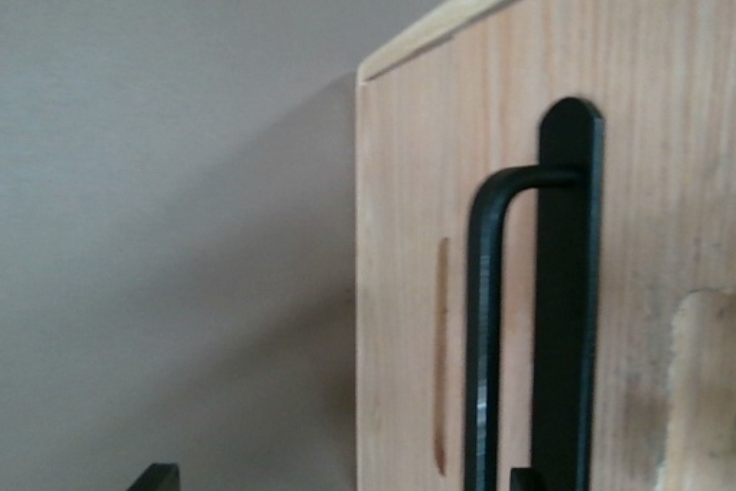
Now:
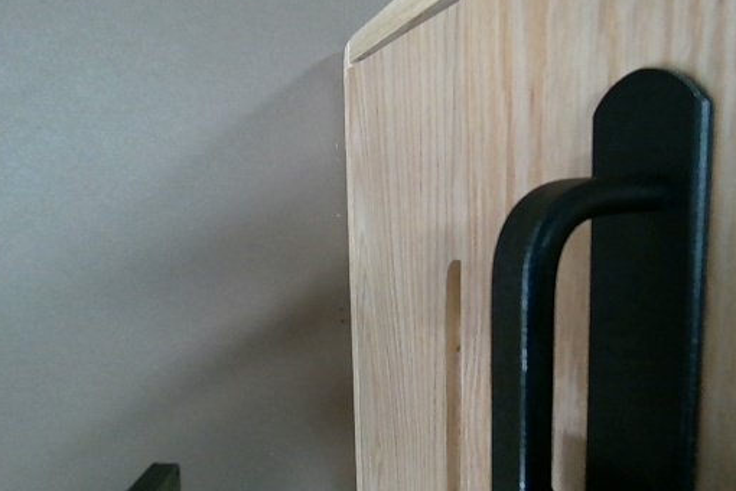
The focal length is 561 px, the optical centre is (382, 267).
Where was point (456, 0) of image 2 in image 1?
[450, 39]
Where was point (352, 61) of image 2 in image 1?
[365, 80]
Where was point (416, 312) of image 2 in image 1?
[412, 284]
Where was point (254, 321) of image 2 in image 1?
[274, 297]
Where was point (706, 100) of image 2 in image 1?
[598, 118]
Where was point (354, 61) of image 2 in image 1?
[366, 80]
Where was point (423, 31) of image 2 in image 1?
[424, 60]
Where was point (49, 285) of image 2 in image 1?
[107, 258]
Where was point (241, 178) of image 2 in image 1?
[268, 175]
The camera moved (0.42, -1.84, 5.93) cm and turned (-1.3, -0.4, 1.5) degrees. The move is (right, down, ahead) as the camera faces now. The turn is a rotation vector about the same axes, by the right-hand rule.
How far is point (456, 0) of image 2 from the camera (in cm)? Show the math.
Same point in image 1: (450, 39)
Lens distortion: small
Corrected for the turn = (450, 39) rotated by (1.3, 0.4, -1.5) degrees = (448, 22)
Disparity in y = 22 - 0 = 22 px
Pixels from centre = 22 - 267 = -245 px
Depth = (focal length * move down - pixels from centre * move ahead) / disparity = (561 * (-1.84) - (-245) * 5.93) / 22 = (-1032.24 - (-1452.85)) / 22 = 420.61 / 22 = 19.1 cm
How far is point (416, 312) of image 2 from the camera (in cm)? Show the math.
Same point in image 1: (412, 284)
Lens distortion: small
Corrected for the turn = (412, 284) rotated by (1.3, 0.4, -1.5) degrees = (416, 270)
Disparity in y = 270 - 312 = -42 px
Pixels from centre = 270 - 267 = 3 px
Depth = (focal length * move down - pixels from centre * move ahead) / disparity = (561 * (-1.84) - 3 * 5.93) / (-42) = (-1032.24 - 17.79) / (-42) = -1050.03 / (-42) = 25.0 cm
